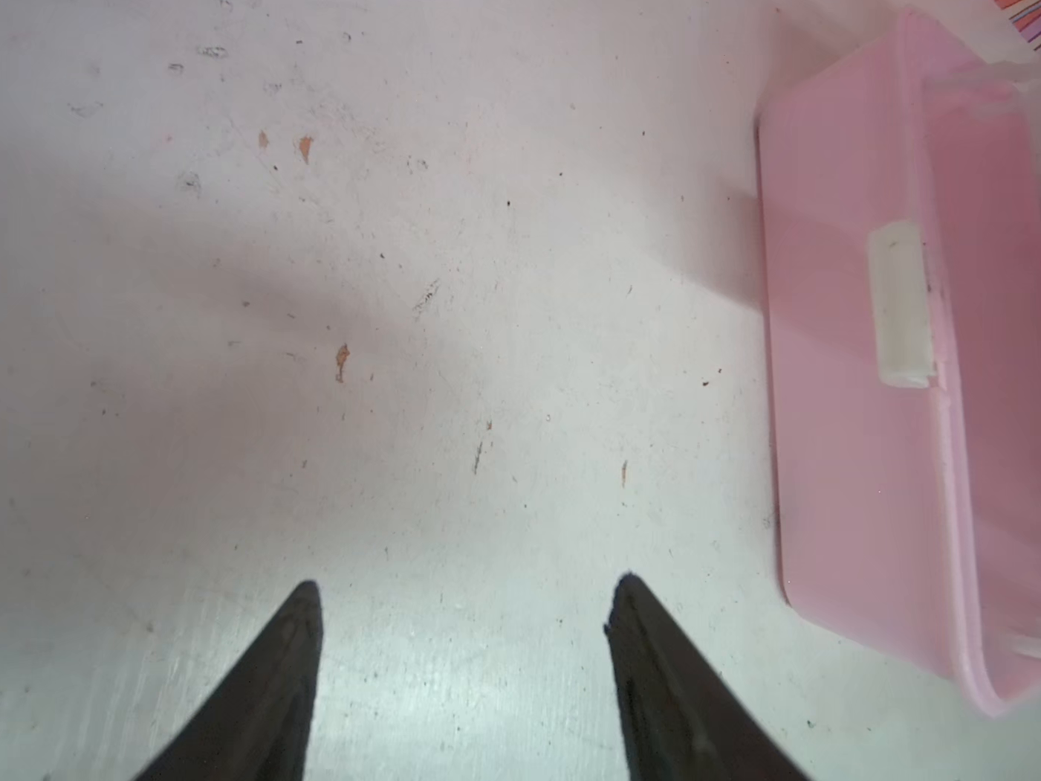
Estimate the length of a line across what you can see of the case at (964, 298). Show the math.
True size ≈ 26.5 cm
Endpoints: (964, 47), (964, 692)
Apparent size = 692 - 47 = 645 px
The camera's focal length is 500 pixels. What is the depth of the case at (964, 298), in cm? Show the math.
Depth = focal length * true size / apparent size = 500 * 26.5 / 645 = 20.5 cm
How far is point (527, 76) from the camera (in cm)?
20.4
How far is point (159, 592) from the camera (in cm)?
12.7
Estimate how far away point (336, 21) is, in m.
0.17
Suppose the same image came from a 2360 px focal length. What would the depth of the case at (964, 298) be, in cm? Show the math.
Depth = focal length * true size / apparent size = 2360 * 26.5 / 645 = 97.0 cm
